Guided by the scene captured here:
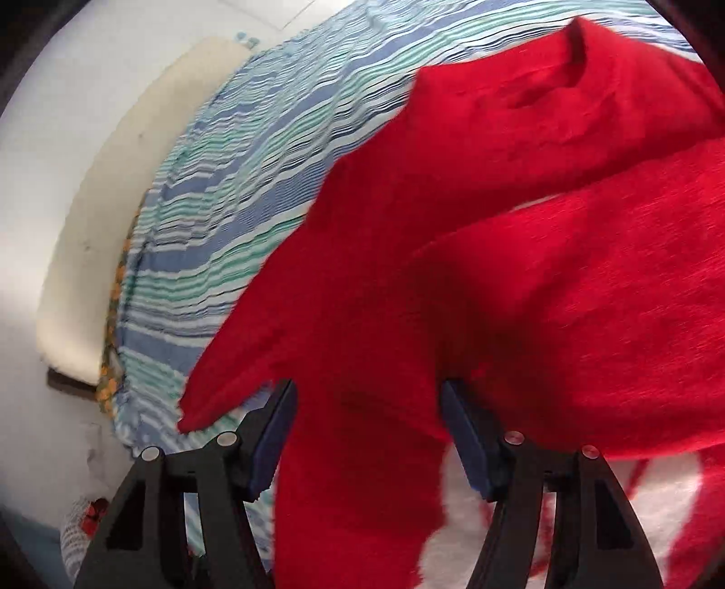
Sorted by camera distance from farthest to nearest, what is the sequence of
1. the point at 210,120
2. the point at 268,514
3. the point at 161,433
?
the point at 210,120
the point at 161,433
the point at 268,514

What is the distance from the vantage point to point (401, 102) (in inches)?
8.91

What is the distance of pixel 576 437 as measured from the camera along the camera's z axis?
0.089m

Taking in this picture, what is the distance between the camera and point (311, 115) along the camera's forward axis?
14.43 inches

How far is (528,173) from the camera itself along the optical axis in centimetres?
12.7

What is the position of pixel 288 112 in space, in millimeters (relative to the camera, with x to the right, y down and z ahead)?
(-153, -411, 446)

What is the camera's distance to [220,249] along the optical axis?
442mm

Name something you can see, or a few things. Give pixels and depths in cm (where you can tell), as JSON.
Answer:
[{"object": "bedspread", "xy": [227, 195], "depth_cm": 50.1}, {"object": "white motif", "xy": [666, 502]}, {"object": "sweater", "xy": [453, 227]}]

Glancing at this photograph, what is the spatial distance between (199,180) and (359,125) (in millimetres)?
534

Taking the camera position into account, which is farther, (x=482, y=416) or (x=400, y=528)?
(x=400, y=528)

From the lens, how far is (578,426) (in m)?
0.089

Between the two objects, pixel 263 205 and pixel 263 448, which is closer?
pixel 263 448

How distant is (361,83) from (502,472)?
1.469 ft

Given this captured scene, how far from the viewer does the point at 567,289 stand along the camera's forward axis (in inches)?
4.19

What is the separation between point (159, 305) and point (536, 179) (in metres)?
0.699

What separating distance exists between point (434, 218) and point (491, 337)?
78 millimetres

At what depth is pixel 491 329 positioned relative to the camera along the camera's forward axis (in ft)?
0.418

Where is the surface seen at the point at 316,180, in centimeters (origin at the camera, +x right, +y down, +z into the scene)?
(-5.5, -15.2, 29.0)
